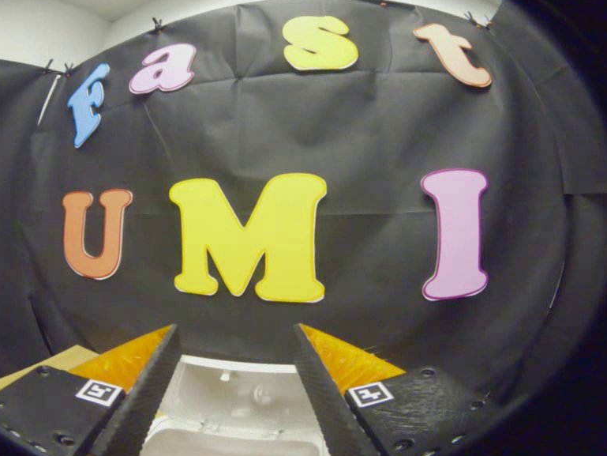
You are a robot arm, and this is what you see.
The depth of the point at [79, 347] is 53.0 cm.
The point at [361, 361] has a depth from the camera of 10.4 cm.
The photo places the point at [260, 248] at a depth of 50.1 cm.
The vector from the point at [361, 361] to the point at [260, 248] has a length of 41.5 cm.
